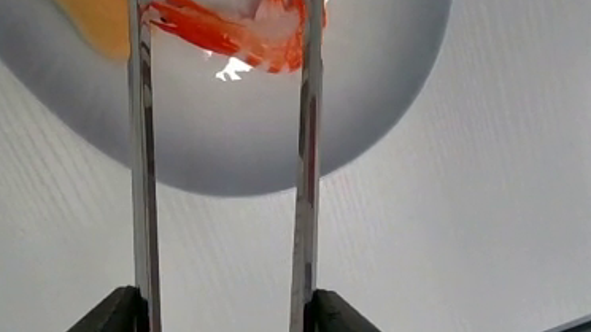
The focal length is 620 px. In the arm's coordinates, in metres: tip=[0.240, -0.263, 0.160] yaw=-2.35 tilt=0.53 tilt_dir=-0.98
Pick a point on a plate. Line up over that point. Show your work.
Plate: at (226, 118)
Going straight down, the gripper lands at: (199, 176)
Gap right in the picture ≈ 0.013 m
Gap up in the picture ≈ 0.021 m
Picture right, in the arm's axes = (cos(yaw), sin(yaw)) = (cos(-2.35), sin(-2.35)) = (-0.703, -0.711)
Picture up, in the arm's axes = (-sin(yaw), cos(yaw)) = (0.711, -0.703)
Move = gap right × picture right + gap up × picture up = 0.013 × (-0.703, -0.711) + 0.021 × (0.711, -0.703) = (0.006, -0.024) m
New position = tip + move = (0.240, -0.263) + (0.006, -0.024) = (0.246, -0.287) m
Length of the move = √(0.006² + (-0.024)²) = 0.025 m
Lined up before the move (within 0.02 m)? 0.025 ≥ 0.02, so no
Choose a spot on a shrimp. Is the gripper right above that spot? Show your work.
Shrimp: at (264, 38)
Going straight down, the gripper lands at: (199, 176)
Gap right in the picture ≈ 0.028 m
Gap up in the picture ≈ 0.054 m
Picture right, in the arm's axes = (cos(yaw), sin(yaw)) = (cos(-2.35), sin(-2.35)) = (-0.703, -0.711)
Picture up, in the arm's axes = (-sin(yaw), cos(yaw)) = (0.711, -0.703)
Move = gap right × picture right + gap up × picture up = 0.028 × (-0.703, -0.711) + 0.054 × (0.711, -0.703) = (0.019, -0.058) m
New position = tip + move = (0.240, -0.263) + (0.019, -0.058) = (0.259, -0.321) m
Length of the move = √(0.019² + (-0.058)²) = 0.061 m
Lined up (within 0.02 m)? 0.061 ≥ 0.02, so no
